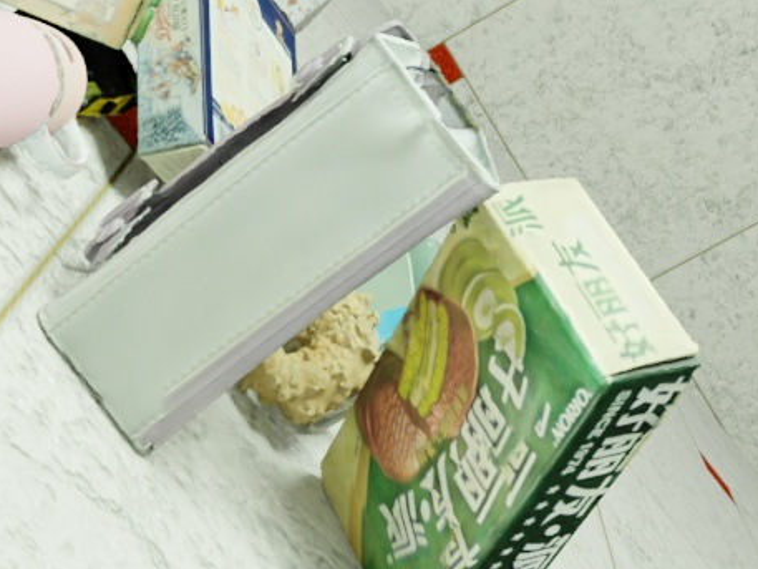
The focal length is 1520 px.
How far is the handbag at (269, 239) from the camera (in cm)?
70.5
